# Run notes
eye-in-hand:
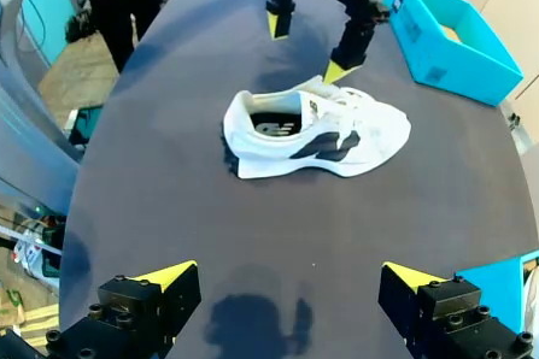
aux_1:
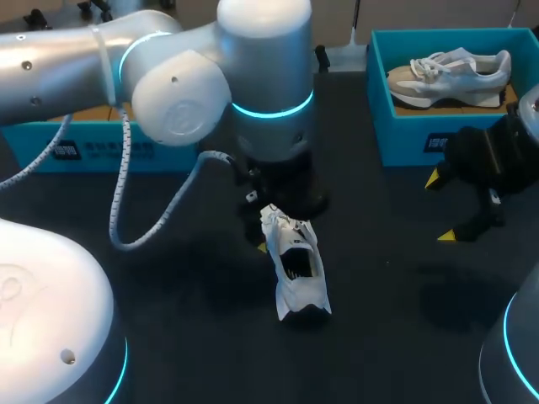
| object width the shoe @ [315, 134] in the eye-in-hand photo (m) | 0.129 |
